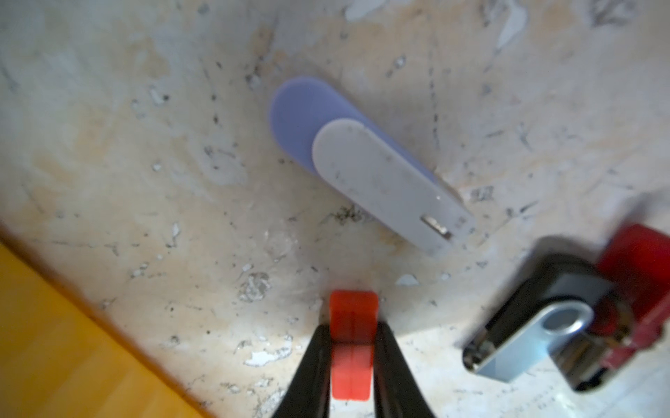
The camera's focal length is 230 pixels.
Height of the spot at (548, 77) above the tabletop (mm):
0
